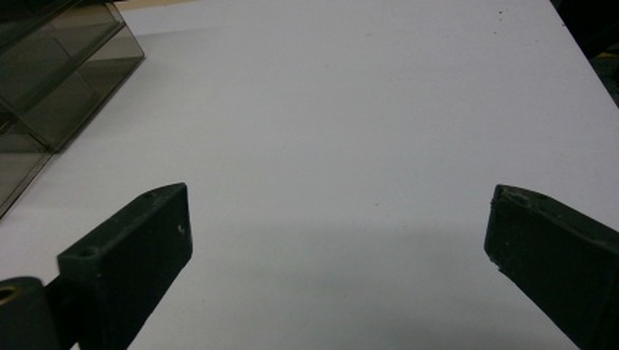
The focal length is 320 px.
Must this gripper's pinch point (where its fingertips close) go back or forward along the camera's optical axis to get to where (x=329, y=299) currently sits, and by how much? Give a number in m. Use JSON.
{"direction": "forward", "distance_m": 0.020}

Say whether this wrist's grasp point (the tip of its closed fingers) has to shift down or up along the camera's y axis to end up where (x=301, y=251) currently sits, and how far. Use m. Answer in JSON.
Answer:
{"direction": "down", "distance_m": 0.030}

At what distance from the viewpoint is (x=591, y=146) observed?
0.16 meters

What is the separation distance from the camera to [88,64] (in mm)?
251

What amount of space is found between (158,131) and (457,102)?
0.674ft

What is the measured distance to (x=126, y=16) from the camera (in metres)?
0.40

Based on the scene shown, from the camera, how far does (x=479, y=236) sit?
0.455ft

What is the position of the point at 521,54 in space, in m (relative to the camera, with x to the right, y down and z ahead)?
(0.146, -0.082, 0.216)

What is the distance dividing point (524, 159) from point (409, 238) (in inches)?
2.99

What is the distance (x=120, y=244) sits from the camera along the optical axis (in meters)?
0.06

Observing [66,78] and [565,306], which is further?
[66,78]

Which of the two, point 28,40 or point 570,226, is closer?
point 570,226

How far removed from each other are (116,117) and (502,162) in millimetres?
273

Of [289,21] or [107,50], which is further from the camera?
[289,21]

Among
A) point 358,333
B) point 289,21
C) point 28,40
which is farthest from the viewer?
point 289,21

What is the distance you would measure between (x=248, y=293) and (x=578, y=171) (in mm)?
166

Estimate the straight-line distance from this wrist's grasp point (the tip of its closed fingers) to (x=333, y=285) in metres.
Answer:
0.05

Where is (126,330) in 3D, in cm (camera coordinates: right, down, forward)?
(-3.7, 3.2, 6.4)

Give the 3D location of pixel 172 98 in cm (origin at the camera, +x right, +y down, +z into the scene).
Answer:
(-11.0, -6.2, 25.6)

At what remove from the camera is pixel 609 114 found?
170 mm

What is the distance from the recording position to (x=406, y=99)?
0.21 m

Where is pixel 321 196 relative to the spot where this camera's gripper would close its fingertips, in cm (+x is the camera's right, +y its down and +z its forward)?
(-0.2, 0.5, 5.6)

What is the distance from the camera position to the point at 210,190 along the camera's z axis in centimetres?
18.5

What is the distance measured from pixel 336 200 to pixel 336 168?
0.02 m

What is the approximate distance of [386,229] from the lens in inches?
5.87

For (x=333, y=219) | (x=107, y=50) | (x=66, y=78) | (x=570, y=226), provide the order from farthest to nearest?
(x=107, y=50), (x=66, y=78), (x=333, y=219), (x=570, y=226)

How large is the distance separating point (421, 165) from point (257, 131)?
0.347 feet
